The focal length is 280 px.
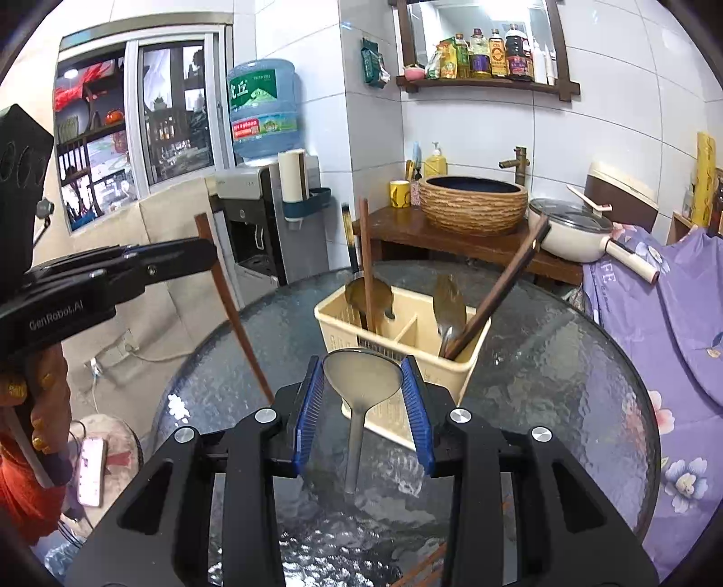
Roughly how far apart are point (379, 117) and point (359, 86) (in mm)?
173

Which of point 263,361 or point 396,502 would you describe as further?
point 263,361

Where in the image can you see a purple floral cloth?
(655,316)

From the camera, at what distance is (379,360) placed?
0.13 meters

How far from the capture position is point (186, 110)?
812 millimetres

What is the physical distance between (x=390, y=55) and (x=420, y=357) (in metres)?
1.30

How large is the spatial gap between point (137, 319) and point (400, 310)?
1.08 meters

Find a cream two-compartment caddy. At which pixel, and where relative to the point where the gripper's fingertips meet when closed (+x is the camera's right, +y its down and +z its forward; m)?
(466, 366), offset (0.072, 0.015, 0.049)

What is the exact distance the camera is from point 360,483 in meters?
0.24

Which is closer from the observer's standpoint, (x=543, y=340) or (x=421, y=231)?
(x=543, y=340)

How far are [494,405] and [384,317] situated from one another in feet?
0.63

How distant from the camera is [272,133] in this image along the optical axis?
2.717 feet

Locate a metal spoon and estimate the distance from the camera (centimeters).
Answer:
(362, 384), 12.7 centimeters

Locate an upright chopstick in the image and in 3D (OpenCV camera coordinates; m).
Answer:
(366,271), at (0.005, -0.018, 0.254)

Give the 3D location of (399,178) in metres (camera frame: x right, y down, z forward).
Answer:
(0.176, -0.521, 1.201)

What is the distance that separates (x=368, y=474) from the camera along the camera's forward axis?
250mm

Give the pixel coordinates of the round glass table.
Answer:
(565, 361)

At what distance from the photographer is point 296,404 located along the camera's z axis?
0.09 metres

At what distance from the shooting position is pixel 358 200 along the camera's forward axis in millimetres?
1014

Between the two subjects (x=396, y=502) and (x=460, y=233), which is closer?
(x=396, y=502)

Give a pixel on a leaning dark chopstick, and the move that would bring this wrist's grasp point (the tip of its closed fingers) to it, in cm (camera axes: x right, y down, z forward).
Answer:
(497, 289), offset (11.0, -3.8, 7.8)

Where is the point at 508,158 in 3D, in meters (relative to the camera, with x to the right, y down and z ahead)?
(0.602, -0.543, 0.925)

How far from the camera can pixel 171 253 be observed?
110 millimetres
